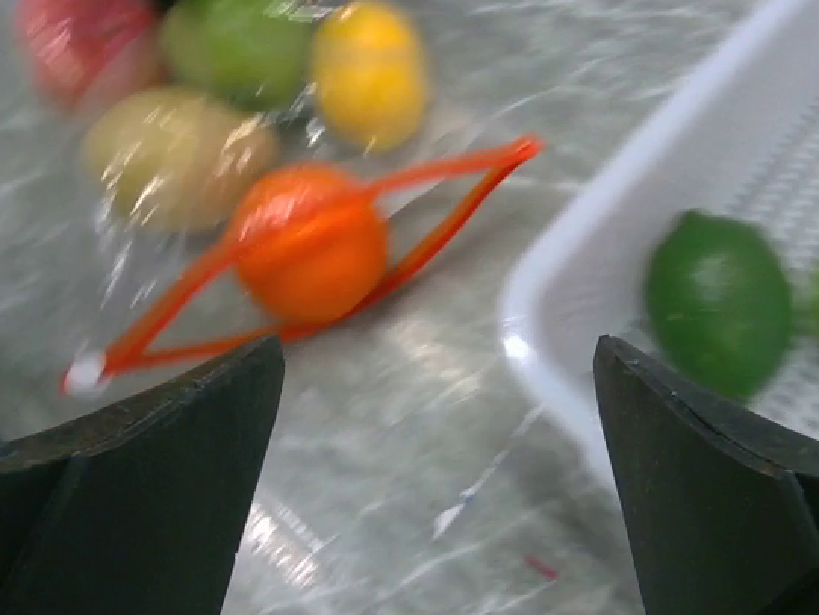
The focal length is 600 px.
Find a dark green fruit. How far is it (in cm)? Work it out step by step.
Position in the image: (718, 297)
Edges: (649, 262), (791, 341)
Size in pixels = √((791 - 649)² + (341 - 262)²) = 162 px
Actual size ≈ 7.1 cm
Depth = focal length · actual size / size in pixels = 600 · 7.1 / 162 = 26.3 cm
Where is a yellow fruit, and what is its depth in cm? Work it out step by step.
Position in the image: (367, 68)
Edges: (309, 74), (426, 74)
Size in pixels = 426 - 309 = 117 px
Actual size ≈ 6.3 cm
Depth = focal length · actual size / size in pixels = 600 · 6.3 / 117 = 32.3 cm
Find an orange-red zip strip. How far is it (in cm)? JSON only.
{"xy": [445, 174], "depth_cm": 33.7}
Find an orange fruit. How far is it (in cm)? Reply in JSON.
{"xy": [309, 243], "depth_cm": 27.0}
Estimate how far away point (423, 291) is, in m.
0.325
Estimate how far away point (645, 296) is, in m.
0.293
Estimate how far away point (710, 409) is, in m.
0.096
